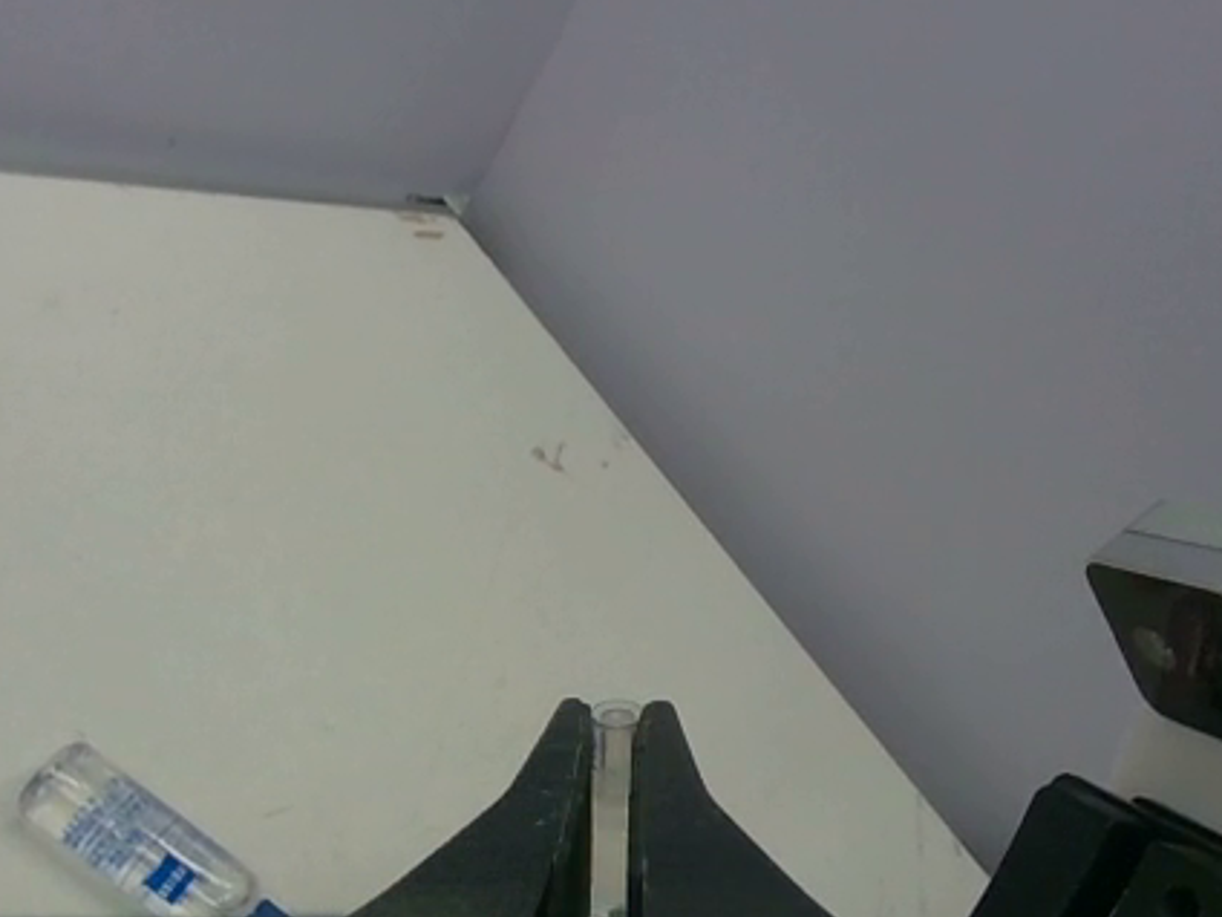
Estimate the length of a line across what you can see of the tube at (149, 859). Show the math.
Actual size ≈ 3.3 cm
Opposite edges: (123, 895), (181, 817)
Size in pixels = √((181 − 123)² + (895 − 817)²) = 97 px
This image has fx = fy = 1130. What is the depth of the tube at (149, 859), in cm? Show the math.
Depth = focal length × actual size ÷ size in pixels = 1130 × 3.3 ÷ 97 = 38.4 cm
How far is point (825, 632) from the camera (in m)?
0.815
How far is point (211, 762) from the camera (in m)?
0.466
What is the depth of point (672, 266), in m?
0.841
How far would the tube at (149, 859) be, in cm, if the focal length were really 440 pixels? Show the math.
Depth = focal length × actual size ÷ size in pixels = 440 × 3.3 ÷ 97 = 15.0 cm
